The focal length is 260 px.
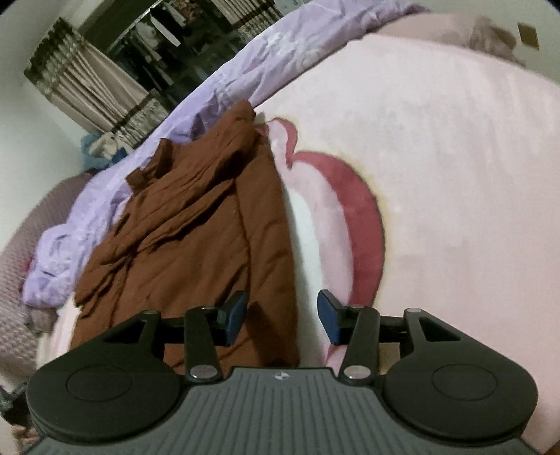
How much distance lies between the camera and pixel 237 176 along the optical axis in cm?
29.3

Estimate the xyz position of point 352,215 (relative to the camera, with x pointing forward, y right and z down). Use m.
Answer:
(0.175, 0.049, -0.013)

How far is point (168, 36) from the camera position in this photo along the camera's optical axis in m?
2.003

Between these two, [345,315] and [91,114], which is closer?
[345,315]

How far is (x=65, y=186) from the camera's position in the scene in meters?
1.594

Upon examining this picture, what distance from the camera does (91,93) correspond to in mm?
1730

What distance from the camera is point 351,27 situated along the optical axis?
0.419 metres

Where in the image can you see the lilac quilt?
(245, 70)

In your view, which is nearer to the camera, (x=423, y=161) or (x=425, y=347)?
(x=425, y=347)

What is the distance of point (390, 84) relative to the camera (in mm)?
256

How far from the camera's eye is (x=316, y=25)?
515mm

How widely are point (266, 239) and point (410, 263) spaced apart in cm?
9.6

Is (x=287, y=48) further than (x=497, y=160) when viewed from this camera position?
Yes

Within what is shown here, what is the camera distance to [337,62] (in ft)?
1.314

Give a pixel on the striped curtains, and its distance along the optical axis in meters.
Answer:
(95, 88), 1.708 meters

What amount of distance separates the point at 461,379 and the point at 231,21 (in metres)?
2.559

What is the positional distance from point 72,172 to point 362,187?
2.795 metres

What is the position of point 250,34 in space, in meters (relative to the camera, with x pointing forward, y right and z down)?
(1.777, -0.276, -1.742)

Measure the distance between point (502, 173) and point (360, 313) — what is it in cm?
13.4
